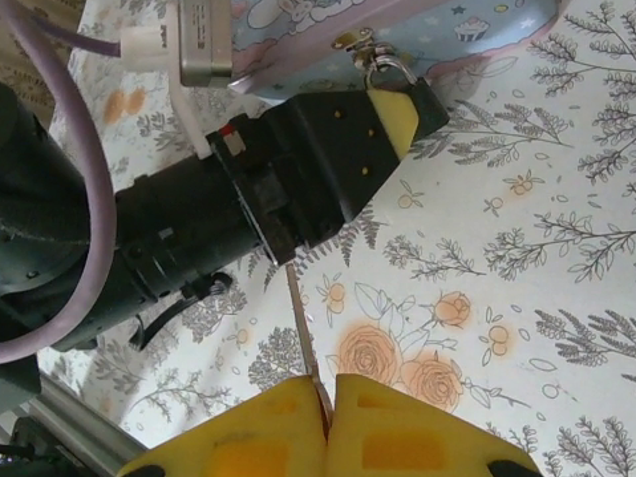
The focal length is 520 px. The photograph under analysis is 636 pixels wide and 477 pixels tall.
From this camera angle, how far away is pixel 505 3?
0.758 feet

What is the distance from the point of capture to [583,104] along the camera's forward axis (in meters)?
0.241

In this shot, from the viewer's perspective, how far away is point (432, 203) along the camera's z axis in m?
0.281

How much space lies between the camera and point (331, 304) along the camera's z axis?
31.1 centimetres

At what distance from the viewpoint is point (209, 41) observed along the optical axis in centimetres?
22.7

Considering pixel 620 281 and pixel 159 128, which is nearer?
pixel 620 281

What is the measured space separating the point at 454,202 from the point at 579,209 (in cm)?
6.1

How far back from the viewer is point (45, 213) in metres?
0.175

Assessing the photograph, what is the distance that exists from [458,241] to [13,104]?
0.674 ft

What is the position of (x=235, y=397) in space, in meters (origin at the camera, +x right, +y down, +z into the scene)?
(-0.054, 0.104, 0.345)

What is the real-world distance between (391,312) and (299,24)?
160 mm

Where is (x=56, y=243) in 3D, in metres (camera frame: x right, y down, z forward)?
(-0.092, 0.002, 0.182)

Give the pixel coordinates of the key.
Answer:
(304,342)

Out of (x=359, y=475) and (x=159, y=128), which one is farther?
(x=159, y=128)

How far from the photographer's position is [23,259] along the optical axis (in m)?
0.179

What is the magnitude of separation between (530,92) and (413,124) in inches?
2.66

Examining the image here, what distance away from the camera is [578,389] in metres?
0.223

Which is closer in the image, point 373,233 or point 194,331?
point 373,233
